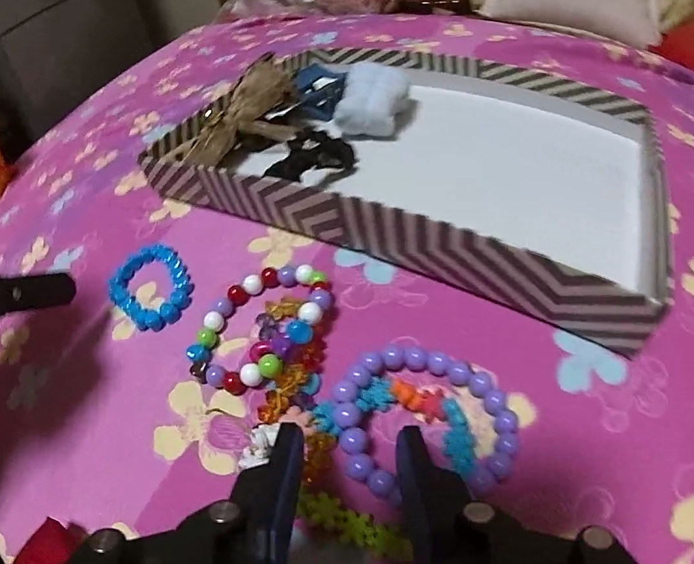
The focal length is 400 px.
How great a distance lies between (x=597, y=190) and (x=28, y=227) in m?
0.507

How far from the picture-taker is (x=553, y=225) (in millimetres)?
198

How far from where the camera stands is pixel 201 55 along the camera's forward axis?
622mm

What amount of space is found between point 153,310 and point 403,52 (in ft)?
0.999

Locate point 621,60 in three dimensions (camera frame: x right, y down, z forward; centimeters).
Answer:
(36.1, -31.1, 37.8)

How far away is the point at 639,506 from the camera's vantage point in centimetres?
9.9

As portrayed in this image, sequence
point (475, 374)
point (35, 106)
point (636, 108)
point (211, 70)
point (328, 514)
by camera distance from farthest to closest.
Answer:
1. point (35, 106)
2. point (211, 70)
3. point (636, 108)
4. point (475, 374)
5. point (328, 514)

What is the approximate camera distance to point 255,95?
27.0cm

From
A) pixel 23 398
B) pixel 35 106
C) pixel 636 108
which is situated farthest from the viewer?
pixel 35 106

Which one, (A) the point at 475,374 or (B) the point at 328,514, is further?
(A) the point at 475,374

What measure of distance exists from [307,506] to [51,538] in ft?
0.370

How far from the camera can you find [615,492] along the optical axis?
0.346ft

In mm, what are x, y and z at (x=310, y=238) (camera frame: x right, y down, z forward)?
(-20, -24, 217)

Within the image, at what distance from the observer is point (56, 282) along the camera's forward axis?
0.550 feet

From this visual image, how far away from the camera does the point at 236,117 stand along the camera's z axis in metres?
0.270

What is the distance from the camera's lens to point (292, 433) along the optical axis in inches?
4.05

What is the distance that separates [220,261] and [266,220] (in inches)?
1.38

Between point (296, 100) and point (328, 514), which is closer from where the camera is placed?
point (328, 514)

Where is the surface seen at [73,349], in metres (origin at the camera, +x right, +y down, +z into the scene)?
(-0.162, 0.035, 0.194)

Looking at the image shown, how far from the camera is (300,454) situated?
0.099 m

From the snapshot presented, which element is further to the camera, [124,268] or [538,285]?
[124,268]

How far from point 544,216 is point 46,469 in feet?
0.985

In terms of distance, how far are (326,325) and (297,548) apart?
95 millimetres
